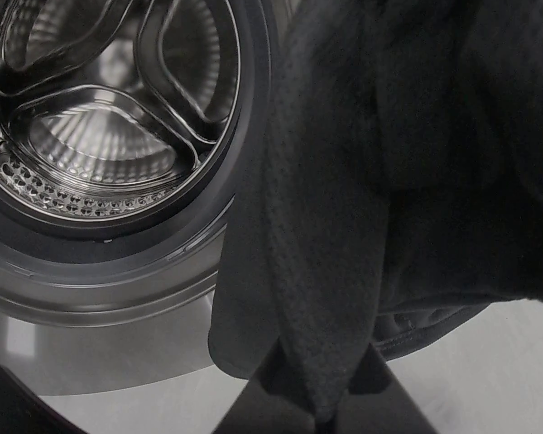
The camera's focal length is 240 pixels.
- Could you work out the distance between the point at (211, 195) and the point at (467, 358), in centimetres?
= 72.8
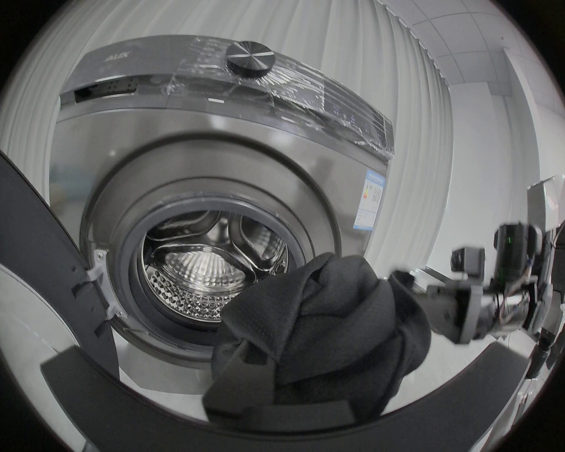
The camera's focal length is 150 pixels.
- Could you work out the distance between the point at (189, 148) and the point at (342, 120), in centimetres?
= 21.1
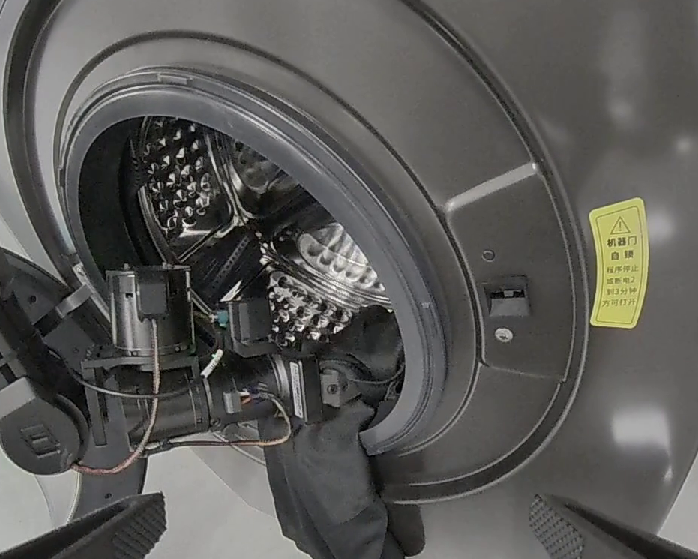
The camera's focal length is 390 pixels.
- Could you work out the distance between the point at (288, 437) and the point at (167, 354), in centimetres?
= 12.7
